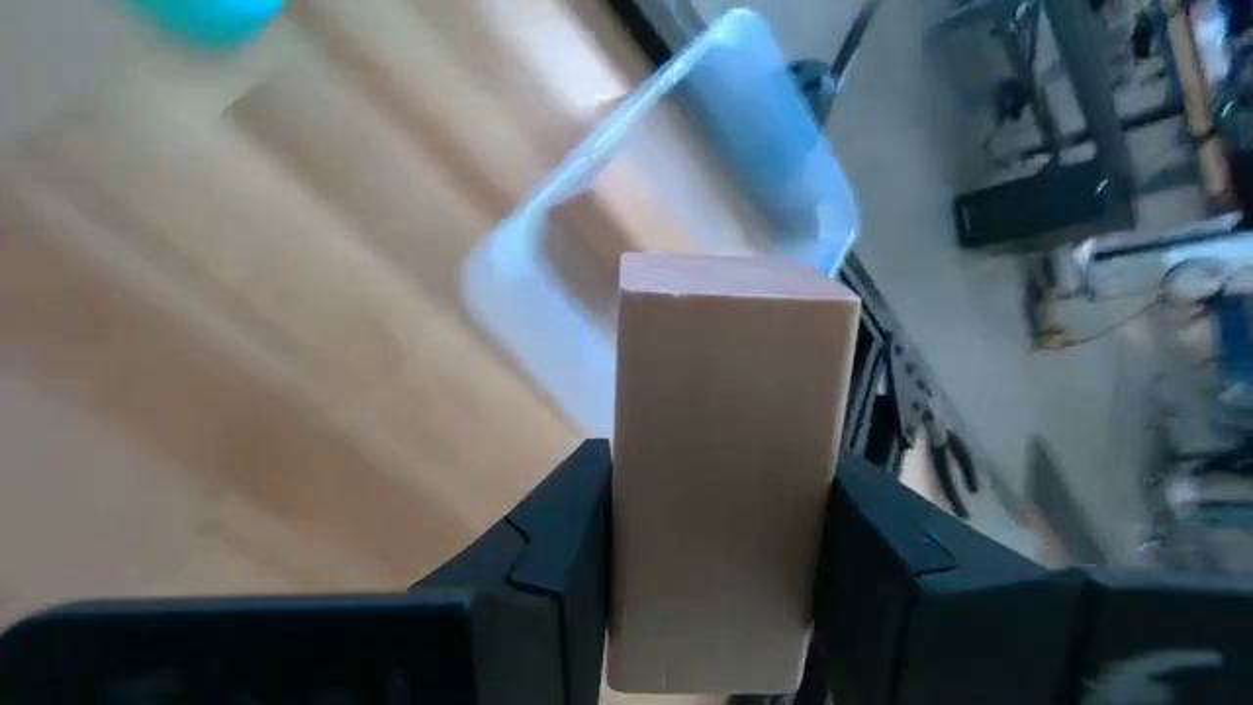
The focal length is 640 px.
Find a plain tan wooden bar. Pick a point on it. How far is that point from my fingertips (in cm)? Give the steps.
Where the fingertips would meet: at (701, 462), depth ≈ 10.9 cm
Plain tan wooden bar: at (735, 373), depth ≈ 7.9 cm
Forward = object depth - fingertip depth = 7.9 - 10.9 = -3.0 cm
Right of the fingertips ≈ 0.1 cm
Down from the fingertips ≈ -1.6 cm
Straight-line distance = √(forward² + right² + down²) = √((-3.0)² + 0.1² + (-1.6)²) = 3.4 cm
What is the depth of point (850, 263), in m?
0.444
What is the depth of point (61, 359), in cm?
17.1
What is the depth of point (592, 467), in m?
0.092
